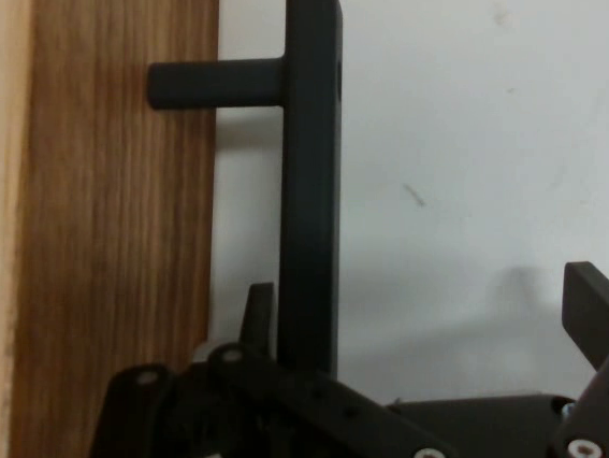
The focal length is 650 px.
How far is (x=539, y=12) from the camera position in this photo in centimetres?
21.6

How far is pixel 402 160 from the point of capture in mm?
219

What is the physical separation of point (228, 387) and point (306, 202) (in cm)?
5.2

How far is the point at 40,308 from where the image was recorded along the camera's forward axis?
0.413 ft

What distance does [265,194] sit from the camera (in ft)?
0.73

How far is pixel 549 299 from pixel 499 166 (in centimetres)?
4.5

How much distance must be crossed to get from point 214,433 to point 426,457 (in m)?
0.05

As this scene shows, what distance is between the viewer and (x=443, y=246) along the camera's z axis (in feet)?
0.70

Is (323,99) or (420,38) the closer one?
(323,99)

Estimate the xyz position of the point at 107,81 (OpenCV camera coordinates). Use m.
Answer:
(-0.045, -0.034, 0.150)

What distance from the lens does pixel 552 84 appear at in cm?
21.3

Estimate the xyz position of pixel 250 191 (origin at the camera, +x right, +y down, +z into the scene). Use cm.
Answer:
(-1.9, -1.3, 22.4)

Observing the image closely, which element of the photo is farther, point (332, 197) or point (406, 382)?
point (406, 382)

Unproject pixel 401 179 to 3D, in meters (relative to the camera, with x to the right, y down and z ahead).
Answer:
(0.033, -0.017, 0.218)

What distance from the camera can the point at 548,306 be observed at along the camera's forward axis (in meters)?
0.21

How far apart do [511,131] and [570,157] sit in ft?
0.07

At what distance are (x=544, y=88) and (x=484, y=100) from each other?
0.02 m

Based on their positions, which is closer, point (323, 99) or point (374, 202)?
point (323, 99)

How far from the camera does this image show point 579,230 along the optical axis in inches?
8.13

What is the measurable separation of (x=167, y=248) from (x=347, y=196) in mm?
65

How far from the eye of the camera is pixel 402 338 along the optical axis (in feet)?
0.70
